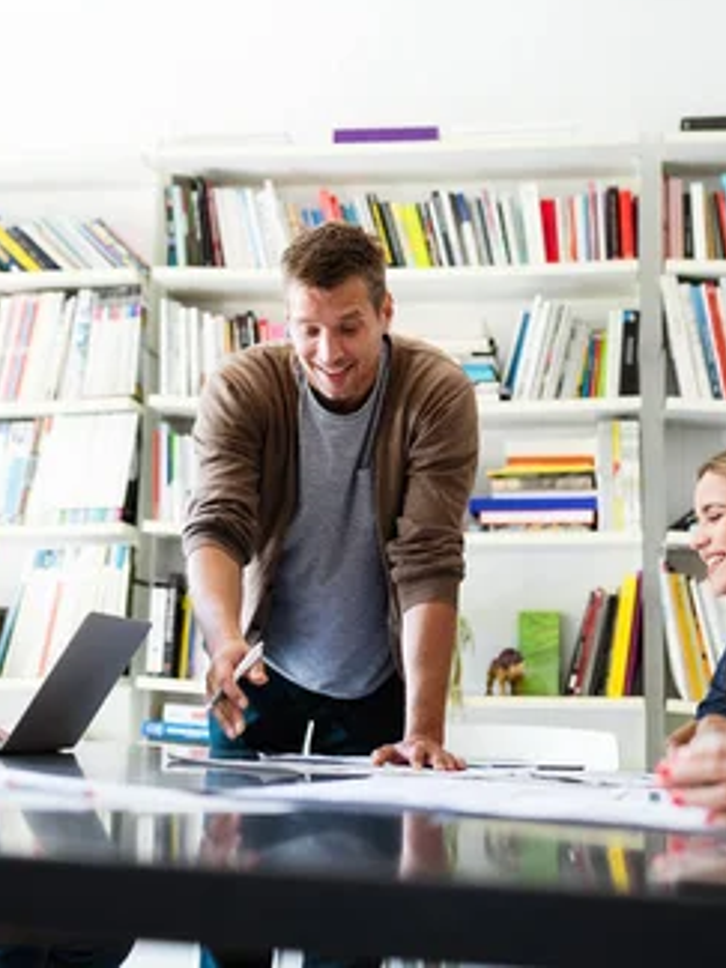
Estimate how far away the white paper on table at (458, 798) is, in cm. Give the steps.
Endpoints: (259, 789), (707, 813)
Actual span ≈ 32.4 cm
Span in pixels = √((707 - 259)² + (813 - 789)²) = 449 px
Focal length ≈ 1620 px
Depth = focal length · actual span / span in pixels = 1620 · 32.4 / 449 = 116.9 cm
